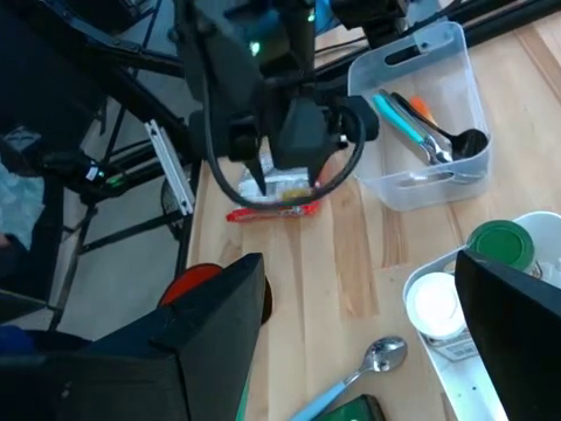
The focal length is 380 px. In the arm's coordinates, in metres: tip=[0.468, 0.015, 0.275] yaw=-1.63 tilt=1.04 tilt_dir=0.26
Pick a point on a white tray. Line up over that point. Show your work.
White tray: pixel (465, 379)
Spot straight below the gripper: (500, 398)
Gap right in the image ≈ -0.024 m
Gap up in the image ≈ 0.016 m
Image right, in the arm's axes = (cos(yaw), sin(yaw)) = (cos(-1.63), sin(-1.63)) = (-0.059, -0.998)
Image up, in the arm's axes = (-sin(yaw), cos(yaw)) = (0.998, -0.059)
Move = gap right × image right + gap up × image up = -0.024 × (-0.059, -0.998) + 0.016 × (0.998, -0.059) = (0.017, 0.023) m
Target = tip + move = (0.468, 0.015) + (0.017, 0.023) = (0.485, 0.038) m
Distance to move = √(0.017² + 0.023²) = 0.029 m
Lined up before moving (within 0.02 m)? 0.029 ≥ 0.02, so no
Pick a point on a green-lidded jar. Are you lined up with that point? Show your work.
Green-lidded jar: pixel (501, 241)
Spot straight below the gripper: (500, 398)
Gap right in the image ≈ 0.034 m
Gap up in the image ≈ 0.083 m
Image right, in the arm's axes = (cos(yaw), sin(yaw)) = (cos(-1.63), sin(-1.63)) = (-0.059, -0.998)
Image up, in the arm's axes = (-sin(yaw), cos(yaw)) = (0.998, -0.059)
Move = gap right × image right + gap up × image up = 0.034 × (-0.059, -0.998) + 0.083 × (0.998, -0.059) = (0.081, -0.039) m
Target = tip + move = (0.468, 0.015) + (0.081, -0.039) = (0.549, -0.024) m
Distance to move = √(0.081² + (-0.039)²) = 0.090 m
Lined up (within 0.02 m)? 0.090 ≥ 0.02, so no
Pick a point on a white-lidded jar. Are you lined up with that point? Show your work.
White-lidded jar: pixel (434, 304)
Spot straight below the gripper: (500, 398)
Gap right in the image ≈ -0.018 m
Gap up in the image ≈ 0.046 m
Image right, in the arm's axes = (cos(yaw), sin(yaw)) = (cos(-1.63), sin(-1.63)) = (-0.059, -0.998)
Image up, in the arm's axes = (-sin(yaw), cos(yaw)) = (0.998, -0.059)
Move = gap right × image right + gap up × image up = -0.018 × (-0.059, -0.998) + 0.046 × (0.998, -0.059) = (0.047, 0.015) m
Target = tip + move = (0.468, 0.015) + (0.047, 0.015) = (0.515, 0.030) m
Distance to move = √(0.047² + 0.015²) = 0.049 m
Lined up (within 0.02 m)? 0.049 ≥ 0.02, so no
